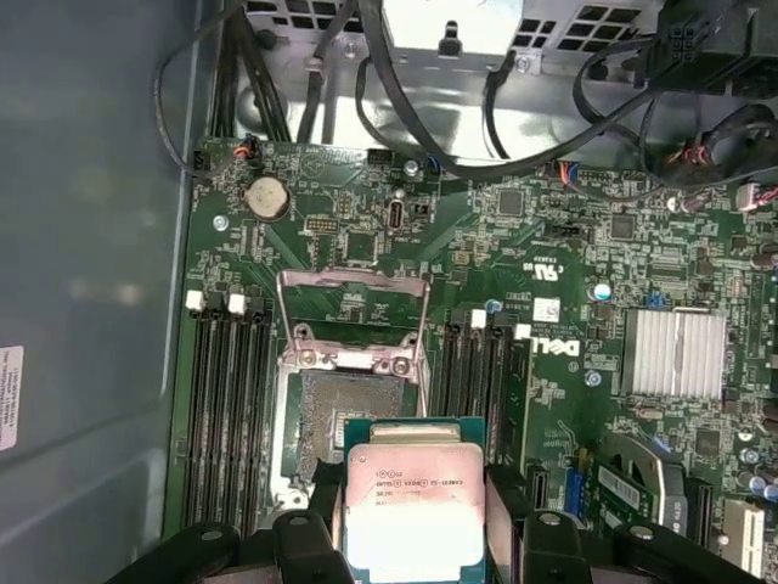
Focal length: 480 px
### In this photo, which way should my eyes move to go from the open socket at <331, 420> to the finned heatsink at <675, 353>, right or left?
right

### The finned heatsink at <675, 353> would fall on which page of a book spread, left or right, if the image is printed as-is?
right

